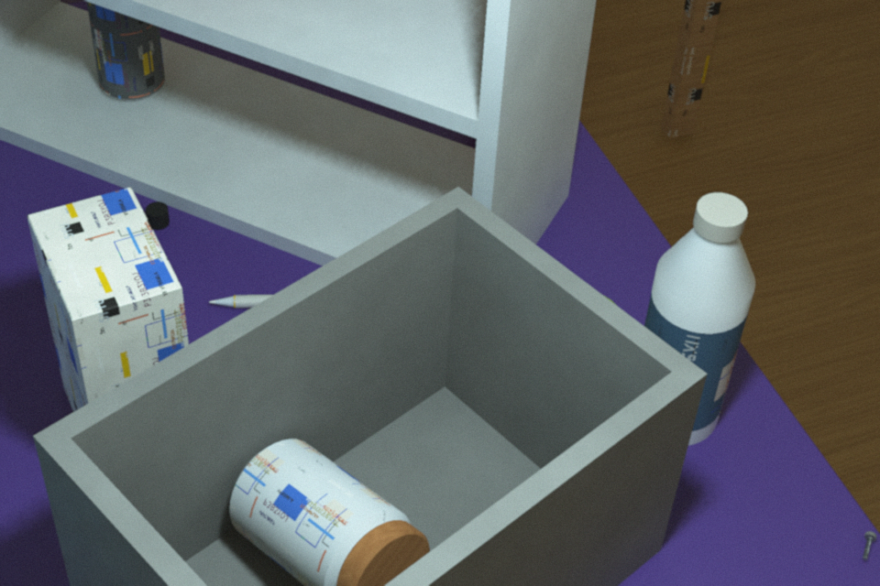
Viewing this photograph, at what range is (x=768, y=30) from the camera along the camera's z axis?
106.29 inches

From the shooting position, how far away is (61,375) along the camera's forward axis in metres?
0.988

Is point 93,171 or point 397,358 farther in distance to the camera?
point 93,171

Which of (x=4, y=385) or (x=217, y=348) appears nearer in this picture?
(x=217, y=348)

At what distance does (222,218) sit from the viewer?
111.2 centimetres

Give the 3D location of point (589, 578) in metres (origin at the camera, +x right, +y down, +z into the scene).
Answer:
(0.088, 0.168, 0.866)

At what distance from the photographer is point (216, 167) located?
1144mm

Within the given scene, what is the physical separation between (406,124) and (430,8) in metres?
0.189

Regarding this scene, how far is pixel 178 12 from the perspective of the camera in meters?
0.996

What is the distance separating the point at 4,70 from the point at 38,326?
0.925ft

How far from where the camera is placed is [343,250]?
1086mm

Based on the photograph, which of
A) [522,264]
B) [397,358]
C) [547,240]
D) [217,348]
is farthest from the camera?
[547,240]

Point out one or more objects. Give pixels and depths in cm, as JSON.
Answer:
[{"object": "box", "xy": [106, 293], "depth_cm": 84.2}, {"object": "cap", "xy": [158, 215], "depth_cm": 110.3}]

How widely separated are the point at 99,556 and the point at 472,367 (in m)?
0.295

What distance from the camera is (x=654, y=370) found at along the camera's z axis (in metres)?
0.821

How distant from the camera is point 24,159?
1.162m

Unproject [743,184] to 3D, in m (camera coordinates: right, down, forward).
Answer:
(0.494, -0.177, 2.399)

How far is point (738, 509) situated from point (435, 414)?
209mm
